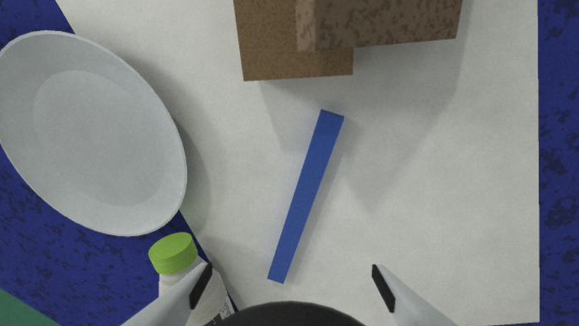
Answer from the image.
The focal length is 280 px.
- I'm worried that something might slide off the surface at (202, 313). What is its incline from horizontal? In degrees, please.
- 44 deg
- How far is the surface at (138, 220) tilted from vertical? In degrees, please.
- 65 deg
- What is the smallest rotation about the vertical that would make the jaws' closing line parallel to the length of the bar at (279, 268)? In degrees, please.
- 75 deg
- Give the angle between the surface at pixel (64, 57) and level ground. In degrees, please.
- 22 deg
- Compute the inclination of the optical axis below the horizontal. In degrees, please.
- 66 deg
